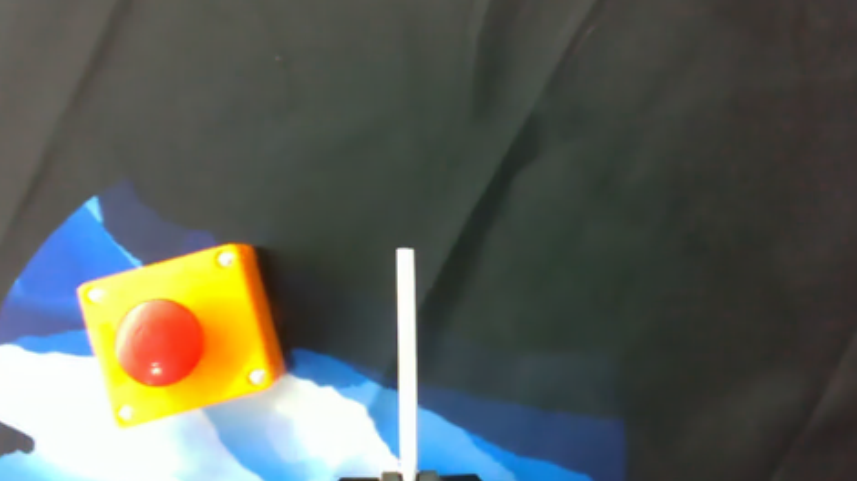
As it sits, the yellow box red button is 8.5 centimetres tall.
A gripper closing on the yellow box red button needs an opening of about 8.2 centimetres.
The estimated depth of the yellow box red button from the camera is 36.9 centimetres.
